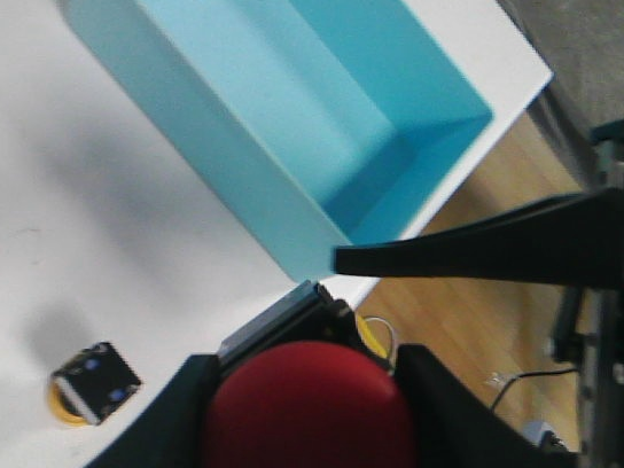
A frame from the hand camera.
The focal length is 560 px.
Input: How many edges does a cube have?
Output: A cube has 12 edges.
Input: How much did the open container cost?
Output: I can't tell what the container cost from a photo.
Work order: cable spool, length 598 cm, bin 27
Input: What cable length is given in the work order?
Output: The work order gives a cable length of 598 cm.
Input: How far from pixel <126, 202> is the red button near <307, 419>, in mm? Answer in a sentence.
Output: The estimated distance from pixel <126, 202> to the red button near <307, 419> is 374 mm.
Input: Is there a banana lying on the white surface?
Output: No, there is no banana on the white surface.
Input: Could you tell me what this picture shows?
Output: A black gripper with a rounded red part reaches over a white surface that holds an open light blue box and a small dark block-like object, with a wood-look floor beyond.
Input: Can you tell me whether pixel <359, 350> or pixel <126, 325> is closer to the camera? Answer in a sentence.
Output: Between pixel <359, 350> and pixel <126, 325>, the one more in the foreground is pixel <359, 350>.
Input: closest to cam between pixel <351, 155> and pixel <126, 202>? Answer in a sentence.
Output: Weighing pixel <351, 155> against pixel <126, 202> for camera distance, the nearer is pixel <126, 202>.
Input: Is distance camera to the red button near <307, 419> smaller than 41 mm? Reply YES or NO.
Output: NO.
